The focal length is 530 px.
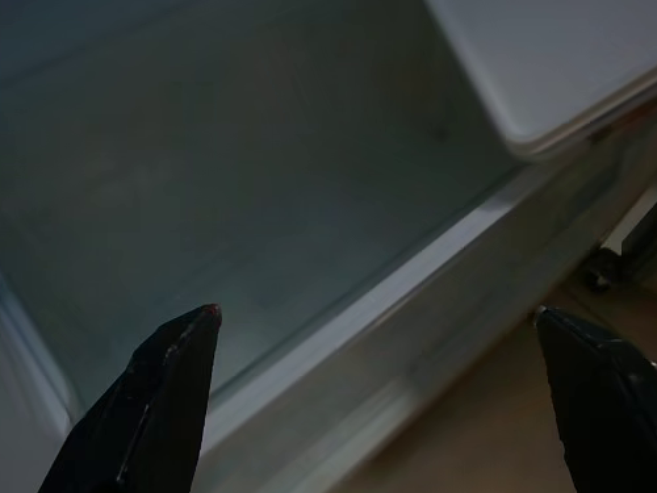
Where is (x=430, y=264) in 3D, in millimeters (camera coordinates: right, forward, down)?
(49, 255, 9)

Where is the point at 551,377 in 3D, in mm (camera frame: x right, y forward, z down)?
(43, 100, 26)

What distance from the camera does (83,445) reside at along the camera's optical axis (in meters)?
0.069

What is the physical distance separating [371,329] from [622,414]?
0.174m

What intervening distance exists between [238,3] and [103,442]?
0.386m

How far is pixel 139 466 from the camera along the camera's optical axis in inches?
2.71

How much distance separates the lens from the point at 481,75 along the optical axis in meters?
0.305

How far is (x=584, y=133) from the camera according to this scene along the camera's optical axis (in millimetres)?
275

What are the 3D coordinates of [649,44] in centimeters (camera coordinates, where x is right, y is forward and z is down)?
(16.8, 27.5, -10.6)

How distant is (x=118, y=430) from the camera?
70 mm

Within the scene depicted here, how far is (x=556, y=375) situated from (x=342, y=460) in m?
0.389

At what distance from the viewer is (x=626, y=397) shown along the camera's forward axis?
74 millimetres

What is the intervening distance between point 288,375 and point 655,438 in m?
0.170

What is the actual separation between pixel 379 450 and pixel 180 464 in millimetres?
431

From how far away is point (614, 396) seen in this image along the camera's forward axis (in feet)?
0.249

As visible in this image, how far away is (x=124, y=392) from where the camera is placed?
0.076 meters

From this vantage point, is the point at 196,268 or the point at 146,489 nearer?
the point at 146,489

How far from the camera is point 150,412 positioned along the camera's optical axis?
0.072m

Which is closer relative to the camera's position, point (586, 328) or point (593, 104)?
point (586, 328)

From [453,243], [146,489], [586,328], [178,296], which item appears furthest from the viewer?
[178,296]

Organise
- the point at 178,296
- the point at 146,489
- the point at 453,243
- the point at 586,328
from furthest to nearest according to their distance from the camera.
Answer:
the point at 178,296 → the point at 453,243 → the point at 586,328 → the point at 146,489

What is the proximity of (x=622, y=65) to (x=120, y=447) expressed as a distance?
0.978 feet

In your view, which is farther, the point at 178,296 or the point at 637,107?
the point at 178,296
